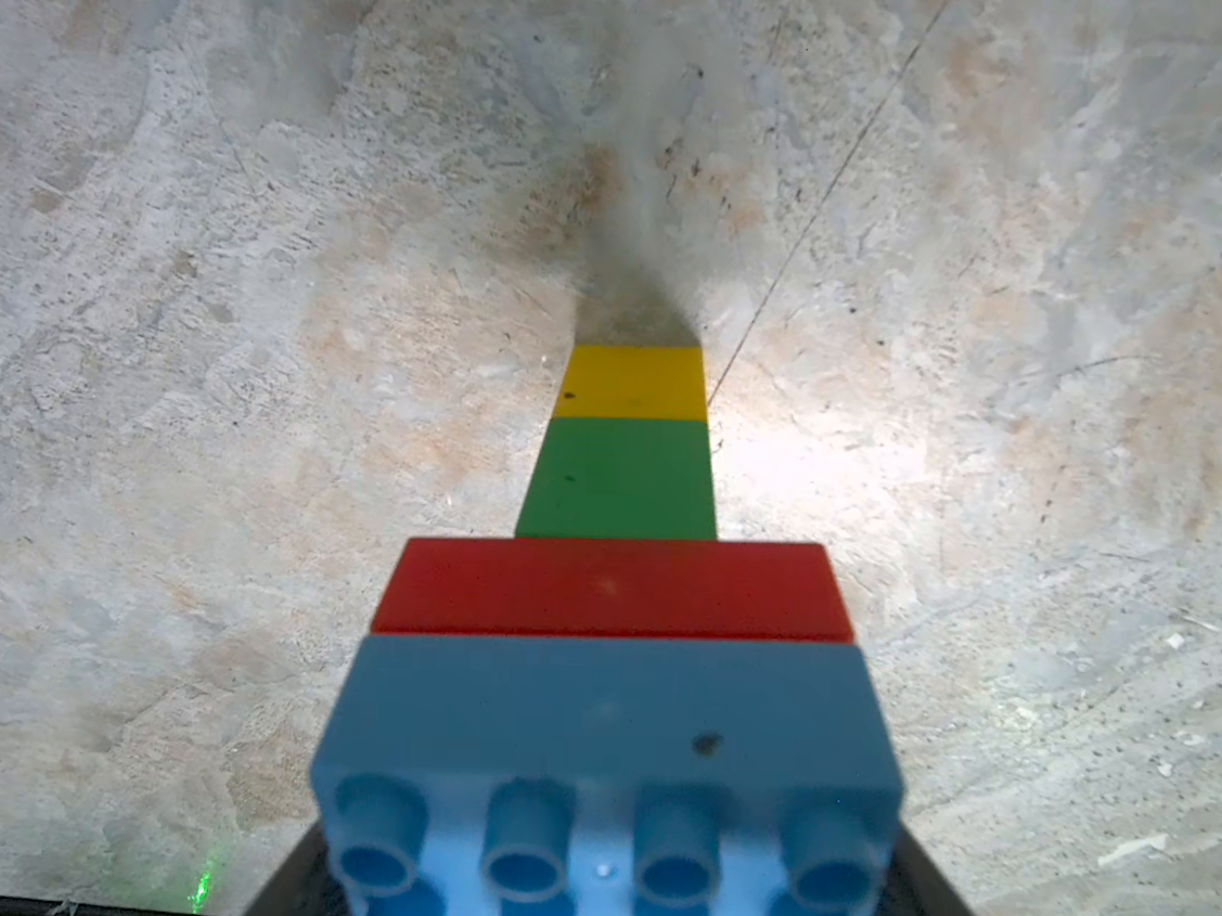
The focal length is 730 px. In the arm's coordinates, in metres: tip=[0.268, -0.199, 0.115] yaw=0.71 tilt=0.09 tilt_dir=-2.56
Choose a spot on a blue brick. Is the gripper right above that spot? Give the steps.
Blue brick: at (609, 723)
Going straight down, the gripper lands at: (607, 844)
Gap right in the picture ~ 0.000 m
Gap up in the picture ~ 0.024 m
Picture right, in the arm's axes = (cos(yaw), sin(yaw)) = (cos(0.71), sin(0.71)) = (0.758, 0.652)
Picture up, in the arm's axes = (-sin(yaw), cos(yaw)) = (-0.652, 0.758)
Move = gap right * picture right + gap up * picture up = 0.000 * (0.758, 0.652) + 0.024 * (-0.652, 0.758) = (-0.016, 0.018) m
Goal = tip + move = (0.268, -0.199) + (-0.016, 0.018) = (0.252, -0.181) m
Distance to move = sqrt((-0.016)**2 + 0.018**2) = 0.024 m
Lined up (within 0.02 m)? 0.024 >= 0.02, so no
